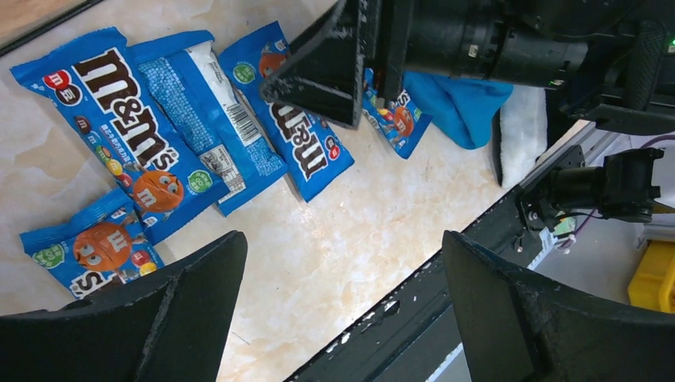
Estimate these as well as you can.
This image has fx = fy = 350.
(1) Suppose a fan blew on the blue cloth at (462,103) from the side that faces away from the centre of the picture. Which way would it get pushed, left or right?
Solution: Left.
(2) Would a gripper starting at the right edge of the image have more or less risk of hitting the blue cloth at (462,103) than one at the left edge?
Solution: More.
